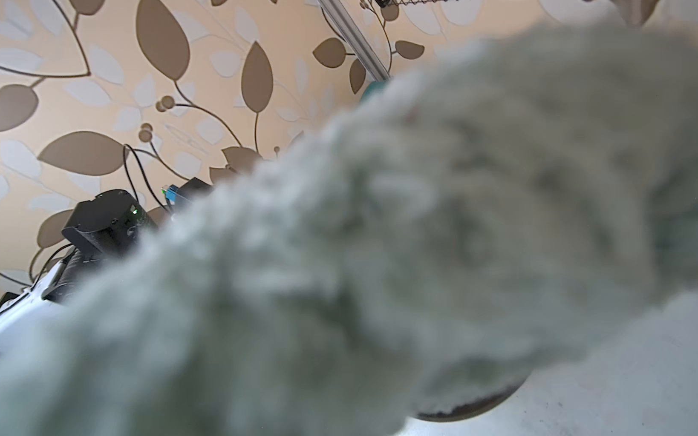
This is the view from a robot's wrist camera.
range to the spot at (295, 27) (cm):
74.6
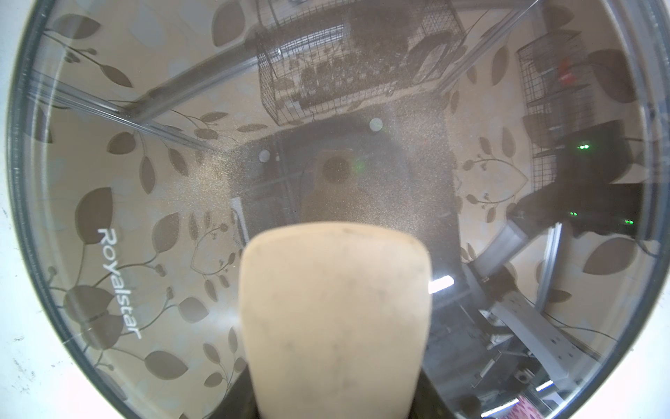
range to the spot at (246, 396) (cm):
7.1
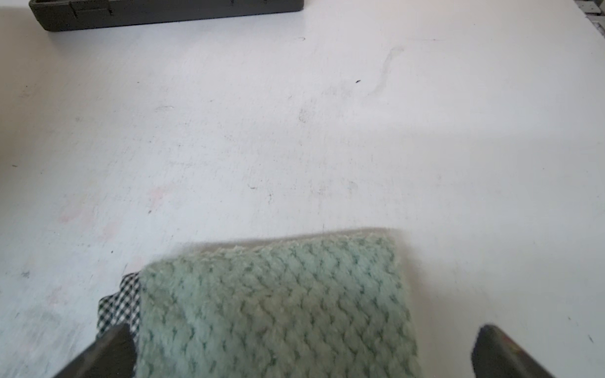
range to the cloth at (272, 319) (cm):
14.6
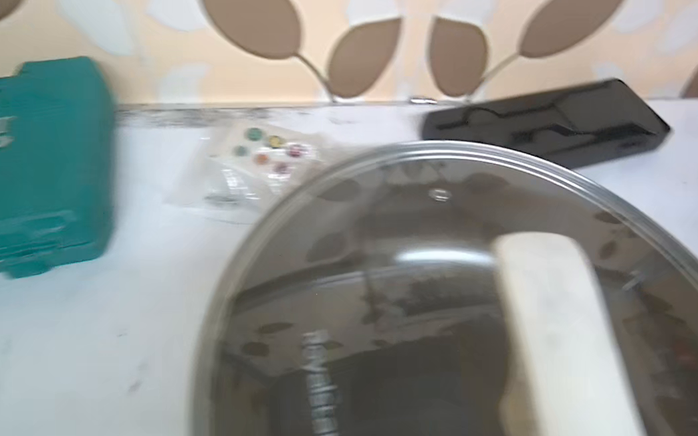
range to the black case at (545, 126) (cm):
46.3
